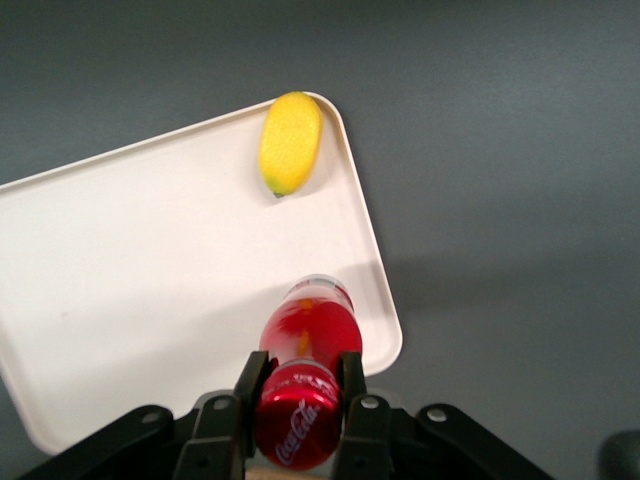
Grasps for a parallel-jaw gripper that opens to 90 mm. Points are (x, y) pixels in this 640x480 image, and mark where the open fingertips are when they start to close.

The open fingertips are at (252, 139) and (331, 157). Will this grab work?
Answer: Yes

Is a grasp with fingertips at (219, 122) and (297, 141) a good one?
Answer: No

